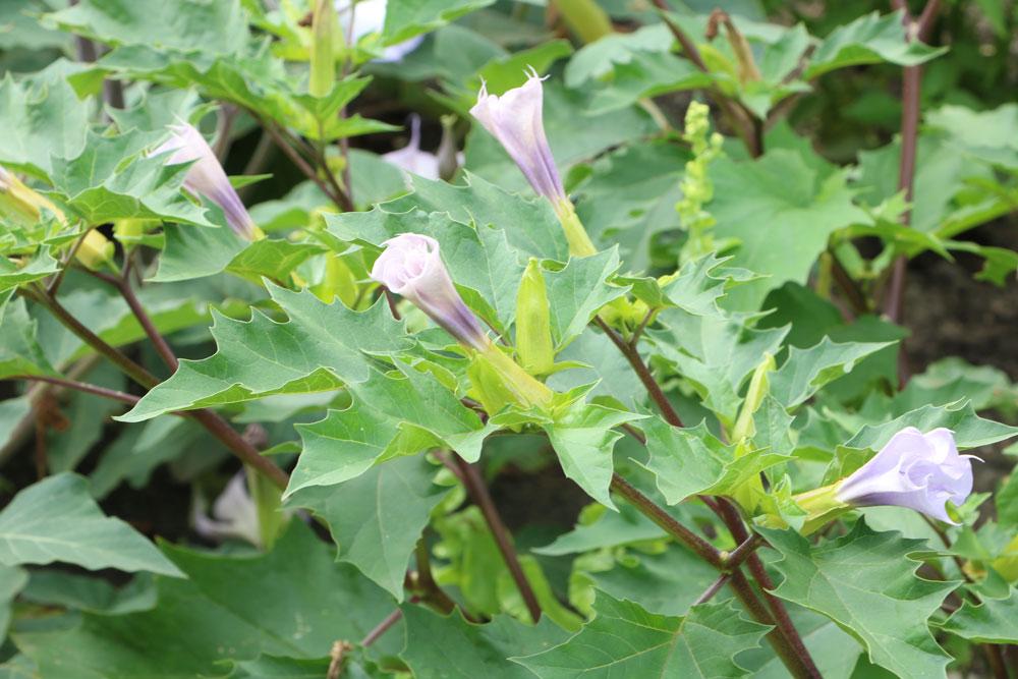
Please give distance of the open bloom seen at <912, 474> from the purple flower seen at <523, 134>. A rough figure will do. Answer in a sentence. The distance is about 184 mm.
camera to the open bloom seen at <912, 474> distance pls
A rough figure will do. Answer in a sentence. I'd say 521 mm.
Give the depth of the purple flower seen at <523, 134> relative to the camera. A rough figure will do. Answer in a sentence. That's 603 mm.
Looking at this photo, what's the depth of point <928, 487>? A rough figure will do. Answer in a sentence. Point <928, 487> sits about 522 mm away.
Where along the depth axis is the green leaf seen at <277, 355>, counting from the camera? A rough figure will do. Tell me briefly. 547 mm from the camera.
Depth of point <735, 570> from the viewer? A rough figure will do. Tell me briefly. Roughly 583 mm from the viewpoint.
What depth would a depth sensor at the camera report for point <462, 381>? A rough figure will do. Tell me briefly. About 552 mm.
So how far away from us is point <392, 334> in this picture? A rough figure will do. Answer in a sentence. Its depth is about 566 mm.
